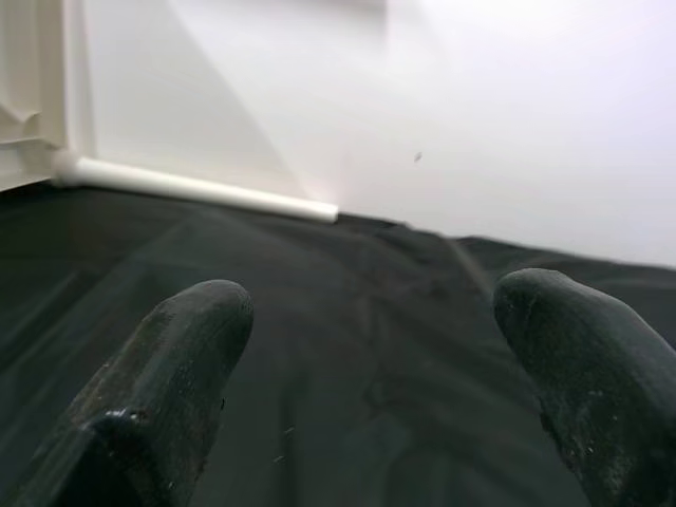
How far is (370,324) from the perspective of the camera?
1.011 feet

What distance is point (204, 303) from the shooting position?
0.268ft

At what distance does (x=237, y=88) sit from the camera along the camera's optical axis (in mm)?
587

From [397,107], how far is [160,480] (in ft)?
1.91

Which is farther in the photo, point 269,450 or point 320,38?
point 320,38

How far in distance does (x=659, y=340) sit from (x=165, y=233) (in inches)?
17.07

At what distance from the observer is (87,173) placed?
590 millimetres

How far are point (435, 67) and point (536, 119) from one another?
0.507 feet

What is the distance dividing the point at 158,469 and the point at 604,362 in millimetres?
69

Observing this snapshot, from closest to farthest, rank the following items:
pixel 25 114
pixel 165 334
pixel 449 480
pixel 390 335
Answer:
1. pixel 165 334
2. pixel 449 480
3. pixel 390 335
4. pixel 25 114

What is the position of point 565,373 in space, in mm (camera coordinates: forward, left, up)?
(76, -41, -22)

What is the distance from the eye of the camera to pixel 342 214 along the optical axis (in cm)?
62.7

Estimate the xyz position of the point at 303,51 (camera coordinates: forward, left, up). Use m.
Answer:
(0.567, 0.046, 0.262)

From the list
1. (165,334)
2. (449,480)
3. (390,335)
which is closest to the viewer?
(165,334)

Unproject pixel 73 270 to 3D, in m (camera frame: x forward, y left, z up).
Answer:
(0.326, 0.203, -0.017)

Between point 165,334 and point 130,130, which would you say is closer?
point 165,334

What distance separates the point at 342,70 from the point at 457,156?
0.20 meters

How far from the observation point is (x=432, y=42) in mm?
557

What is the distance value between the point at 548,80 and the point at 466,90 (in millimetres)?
107

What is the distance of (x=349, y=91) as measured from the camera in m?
0.58

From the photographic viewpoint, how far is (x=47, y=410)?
0.19m

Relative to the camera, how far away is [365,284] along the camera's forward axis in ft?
1.25

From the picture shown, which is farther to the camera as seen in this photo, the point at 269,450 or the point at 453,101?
the point at 453,101
